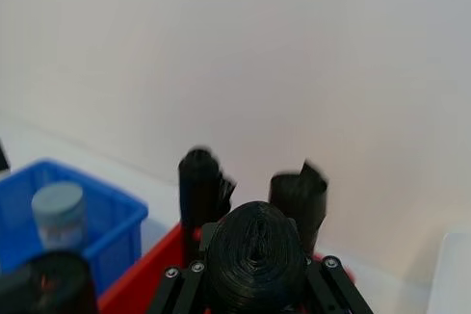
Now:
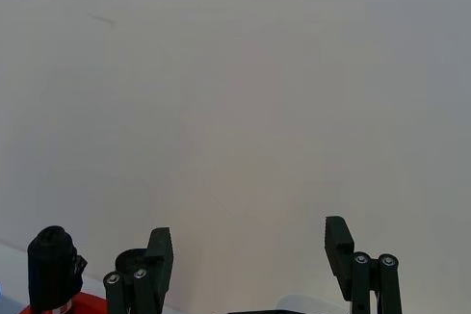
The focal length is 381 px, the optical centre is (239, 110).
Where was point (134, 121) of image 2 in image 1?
[267, 43]
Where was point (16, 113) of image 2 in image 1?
[144, 42]
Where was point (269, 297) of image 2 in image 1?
[419, 233]
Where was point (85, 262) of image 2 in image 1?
[233, 186]
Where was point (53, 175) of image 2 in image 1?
[182, 105]
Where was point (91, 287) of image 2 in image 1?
hidden
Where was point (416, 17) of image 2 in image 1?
out of view
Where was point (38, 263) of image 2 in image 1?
[189, 183]
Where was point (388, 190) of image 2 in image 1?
out of view
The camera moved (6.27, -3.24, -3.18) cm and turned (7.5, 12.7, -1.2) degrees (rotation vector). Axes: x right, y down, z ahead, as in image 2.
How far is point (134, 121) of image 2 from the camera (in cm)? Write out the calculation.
Match in image 1: (267, 43)
Lens distortion: small
With the camera's turn undone = (267, 43) rotated by (-7.5, -12.7, 1.2) degrees = (183, 93)
Shift in x = 183 - 134 = 49 px
Pixels from centre = 183 - 239 = -56 px
Depth = (focal length × move right - pixels from centre × move ahead) / shift = (381 × 6.27 - (-56) × (-3.18)) / 49 = (2388.87 - 178.08) / 49 = 2210.79 / 49 = 45.1 cm
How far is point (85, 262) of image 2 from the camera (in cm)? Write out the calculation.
Match in image 1: (233, 186)
Lens distortion: small
With the camera's turn undone = (233, 186) rotated by (-7.5, -12.7, 1.2) degrees = (143, 242)
Shift in x = 143 - 85 = 58 px
Pixels from centre = 143 - 239 = -96 px
Depth = (focal length × move right - pixels from centre × move ahead) / shift = (381 × 6.27 - (-96) × (-3.18)) / 58 = (2388.87 - 305.28) / 58 = 2083.59 / 58 = 35.9 cm
